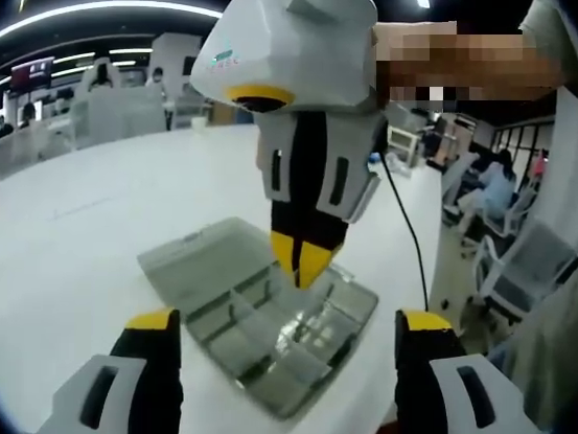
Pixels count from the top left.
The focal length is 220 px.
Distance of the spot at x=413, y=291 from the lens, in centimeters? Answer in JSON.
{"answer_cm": 29}
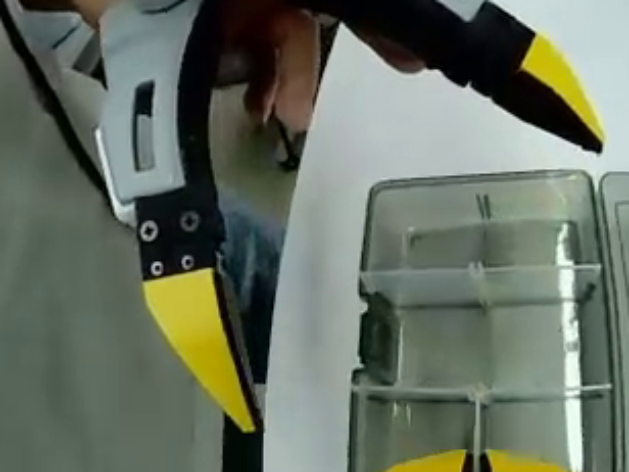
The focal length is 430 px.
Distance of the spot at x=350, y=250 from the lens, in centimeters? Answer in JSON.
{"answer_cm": 27}
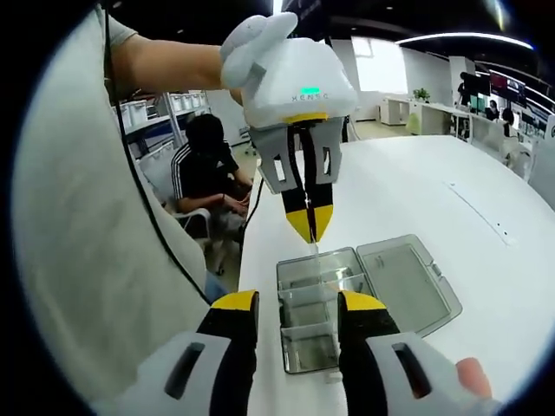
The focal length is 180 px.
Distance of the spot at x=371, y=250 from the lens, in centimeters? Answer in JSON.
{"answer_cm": 26}
